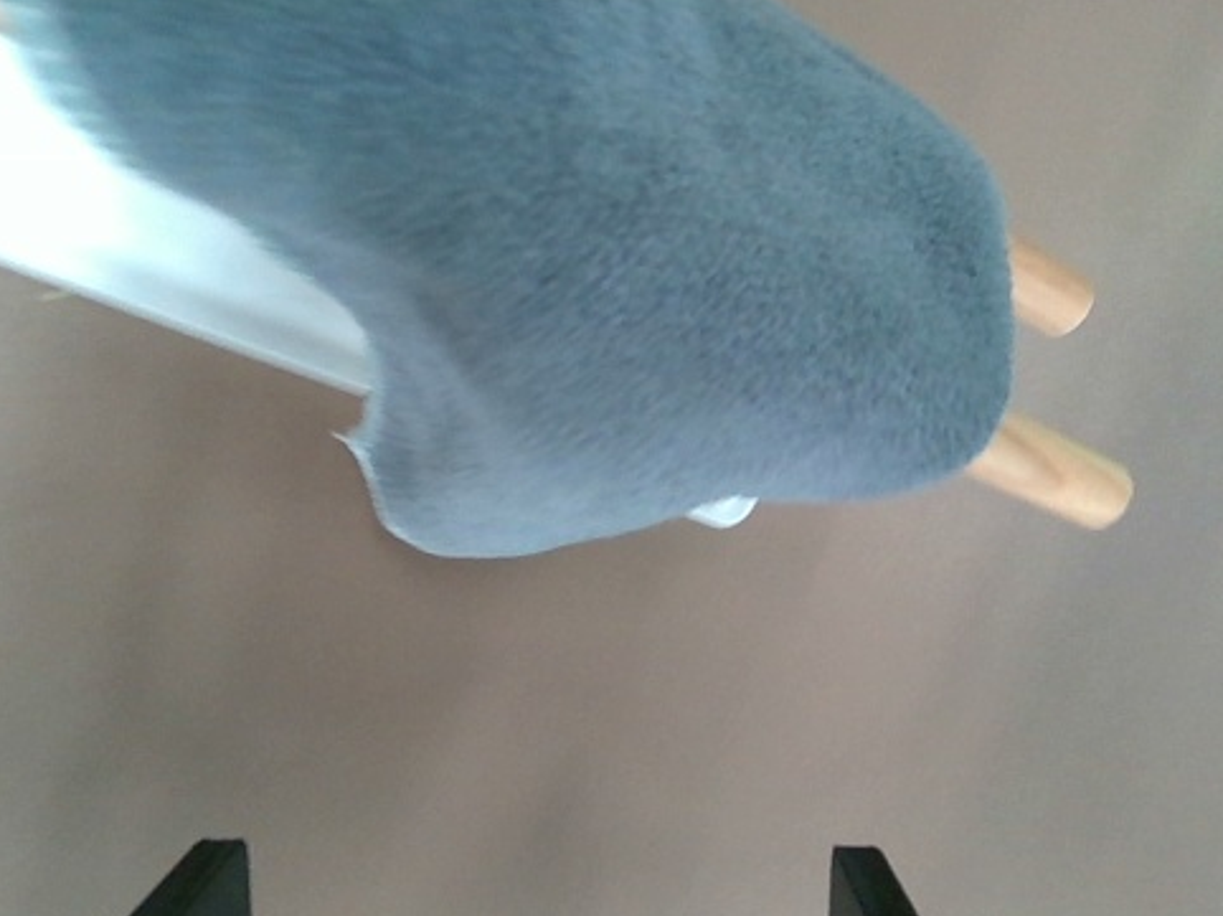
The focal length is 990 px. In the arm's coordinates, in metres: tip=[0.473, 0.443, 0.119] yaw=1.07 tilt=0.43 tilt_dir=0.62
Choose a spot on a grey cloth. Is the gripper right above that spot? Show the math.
Grey cloth: at (663, 262)
Going straight down, the gripper lands at: (404, 614)
Error right in the image: about 0.017 m
Error up in the image: about 0.098 m
Image right, in the arm's axes = (cos(yaw), sin(yaw)) = (cos(1.07), sin(1.07)) = (0.480, 0.877)
Image up, in the arm's axes = (-sin(yaw), cos(yaw)) = (-0.877, 0.480)
Move = error right * image right + error up * image up = 0.017 * (0.480, 0.877) + 0.098 * (-0.877, 0.480) = (-0.078, 0.062) m
Goal = tip + move = (0.473, 0.443) + (-0.078, 0.062) = (0.395, 0.505) m
Distance to move = sqrt((-0.078)^2 + 0.062^2) = 0.100 m
Lined up (within 0.02 m)? 0.100 >= 0.02, so no
